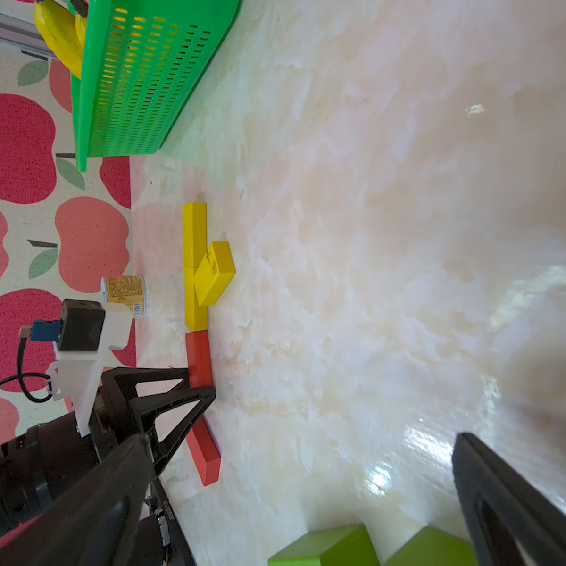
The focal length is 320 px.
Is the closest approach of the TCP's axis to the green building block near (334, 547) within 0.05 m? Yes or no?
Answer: No
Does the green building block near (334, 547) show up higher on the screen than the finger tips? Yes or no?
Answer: No
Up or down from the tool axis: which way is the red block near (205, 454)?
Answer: Down
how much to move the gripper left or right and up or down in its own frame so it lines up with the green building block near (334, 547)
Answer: 1.8 cm right, 8.4 cm down
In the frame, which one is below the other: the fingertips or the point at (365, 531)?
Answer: The point at (365, 531)
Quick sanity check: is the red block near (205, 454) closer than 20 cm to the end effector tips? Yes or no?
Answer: No
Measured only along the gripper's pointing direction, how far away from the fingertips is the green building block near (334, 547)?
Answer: 1.7 cm
